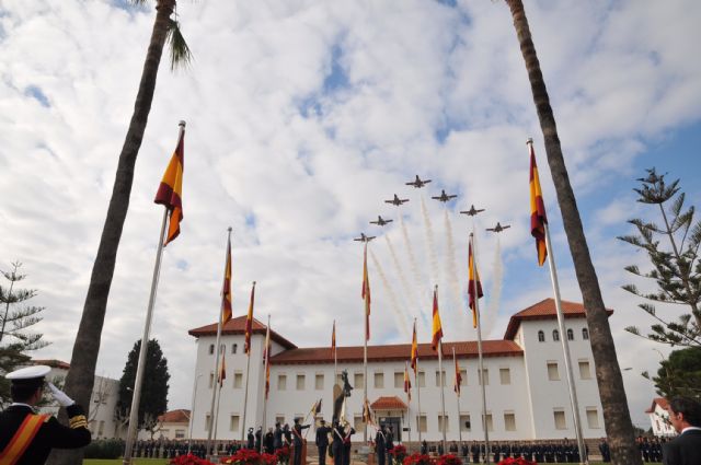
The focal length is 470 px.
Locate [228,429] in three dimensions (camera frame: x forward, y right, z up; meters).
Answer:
(44.28, -11.41, -18.42)

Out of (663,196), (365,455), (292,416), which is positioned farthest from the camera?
(292,416)

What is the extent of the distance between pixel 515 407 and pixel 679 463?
41059mm

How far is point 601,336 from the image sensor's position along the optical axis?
24.5ft

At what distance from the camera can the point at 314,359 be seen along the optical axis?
4659 centimetres

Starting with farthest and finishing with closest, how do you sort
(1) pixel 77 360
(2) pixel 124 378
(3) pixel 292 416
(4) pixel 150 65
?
(2) pixel 124 378
(3) pixel 292 416
(4) pixel 150 65
(1) pixel 77 360

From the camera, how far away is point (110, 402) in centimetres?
5334

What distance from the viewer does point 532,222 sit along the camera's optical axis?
35.1 feet

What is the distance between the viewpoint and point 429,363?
44125 millimetres

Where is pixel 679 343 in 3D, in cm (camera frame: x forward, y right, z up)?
(2297, 1595, -536)

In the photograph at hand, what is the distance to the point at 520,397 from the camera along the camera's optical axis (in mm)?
41375

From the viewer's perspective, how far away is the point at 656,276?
23391 millimetres

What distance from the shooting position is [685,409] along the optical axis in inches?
163

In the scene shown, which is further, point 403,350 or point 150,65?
point 403,350

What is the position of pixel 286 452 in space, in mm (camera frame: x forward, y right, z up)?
(17844, -2412, -8288)

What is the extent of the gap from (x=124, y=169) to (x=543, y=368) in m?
40.2

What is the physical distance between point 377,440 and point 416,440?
83.1ft

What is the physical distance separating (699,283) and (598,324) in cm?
1992

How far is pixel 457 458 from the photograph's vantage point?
10758 mm

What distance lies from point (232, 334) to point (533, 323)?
28.9 m

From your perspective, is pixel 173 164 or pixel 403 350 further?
pixel 403 350

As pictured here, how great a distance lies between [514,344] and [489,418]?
777cm

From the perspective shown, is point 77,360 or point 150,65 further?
point 150,65
